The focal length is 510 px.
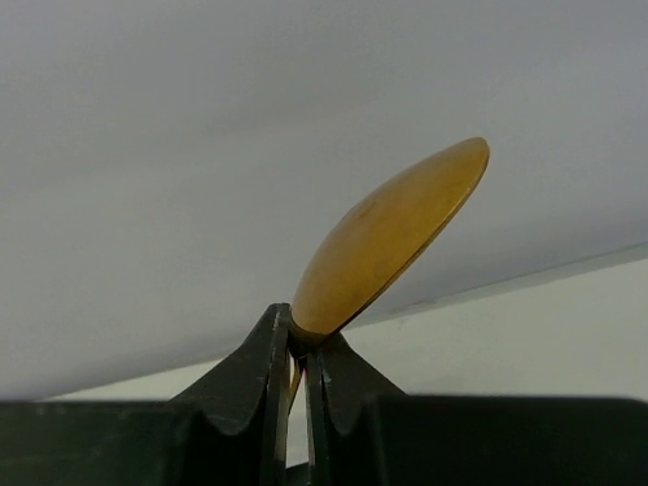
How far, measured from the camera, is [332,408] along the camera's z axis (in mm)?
75

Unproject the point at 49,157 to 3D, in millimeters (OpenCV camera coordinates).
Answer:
(-161, -50, 290)

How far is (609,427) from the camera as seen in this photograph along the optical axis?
0.033 meters

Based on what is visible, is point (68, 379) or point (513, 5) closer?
point (513, 5)

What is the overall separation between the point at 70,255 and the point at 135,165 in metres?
0.094

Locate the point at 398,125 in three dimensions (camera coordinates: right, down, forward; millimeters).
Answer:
(46, -74, 324)

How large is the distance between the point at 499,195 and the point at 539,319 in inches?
4.57

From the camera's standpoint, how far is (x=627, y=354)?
39.6 centimetres

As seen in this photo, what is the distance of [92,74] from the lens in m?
0.260

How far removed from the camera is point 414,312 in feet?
1.489

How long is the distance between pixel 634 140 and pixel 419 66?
7.22 inches

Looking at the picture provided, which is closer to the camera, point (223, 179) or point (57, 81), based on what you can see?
point (57, 81)

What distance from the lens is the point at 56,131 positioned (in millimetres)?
279

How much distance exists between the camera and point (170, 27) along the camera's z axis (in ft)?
0.827

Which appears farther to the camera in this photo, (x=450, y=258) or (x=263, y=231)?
(x=450, y=258)

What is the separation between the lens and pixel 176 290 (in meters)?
0.397

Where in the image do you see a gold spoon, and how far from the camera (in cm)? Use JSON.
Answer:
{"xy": [390, 236], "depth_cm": 11.0}

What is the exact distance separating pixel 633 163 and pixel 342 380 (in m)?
0.383
